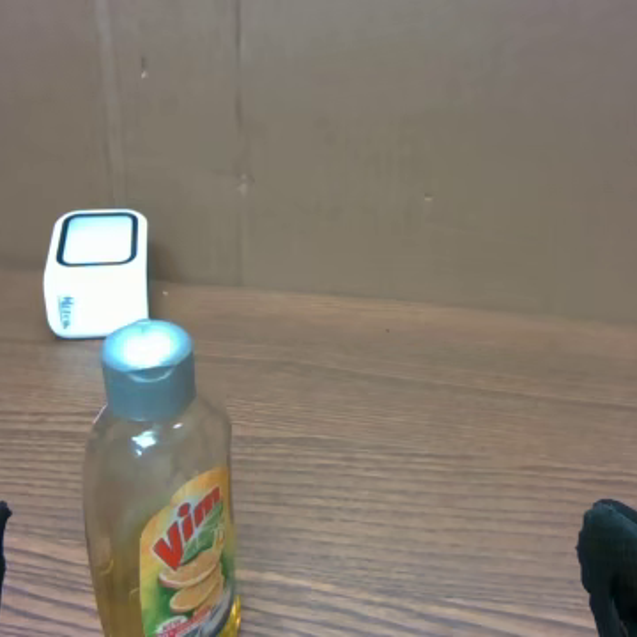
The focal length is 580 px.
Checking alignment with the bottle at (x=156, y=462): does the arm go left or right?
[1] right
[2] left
2
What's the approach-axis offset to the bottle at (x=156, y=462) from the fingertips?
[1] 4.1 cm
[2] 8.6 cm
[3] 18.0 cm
2
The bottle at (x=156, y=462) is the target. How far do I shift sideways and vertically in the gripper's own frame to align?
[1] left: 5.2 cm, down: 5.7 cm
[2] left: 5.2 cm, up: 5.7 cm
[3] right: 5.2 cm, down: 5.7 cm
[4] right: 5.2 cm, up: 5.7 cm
1
